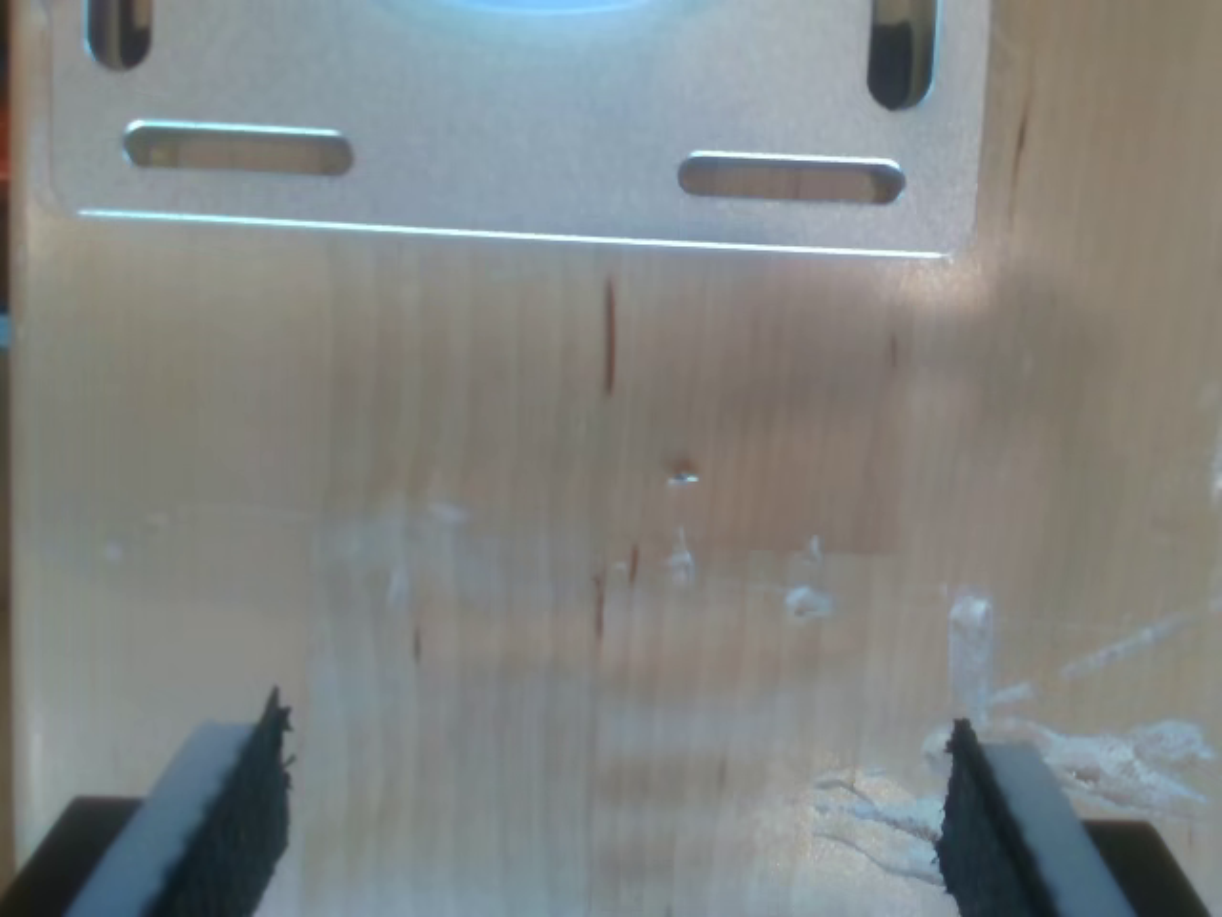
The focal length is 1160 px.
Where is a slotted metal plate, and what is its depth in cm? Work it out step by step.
Pixel: (518, 182)
Endpoints: (41, 129), (982, 129)
Span in pixels = 982 - 41 = 941 px
Actual span ≈ 12.9 cm
Depth = focal length * actual span / span in pixels = 1160 * 12.9 / 941 = 15.9 cm
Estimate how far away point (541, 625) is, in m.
0.172
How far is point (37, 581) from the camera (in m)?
0.172
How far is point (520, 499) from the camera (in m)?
0.170
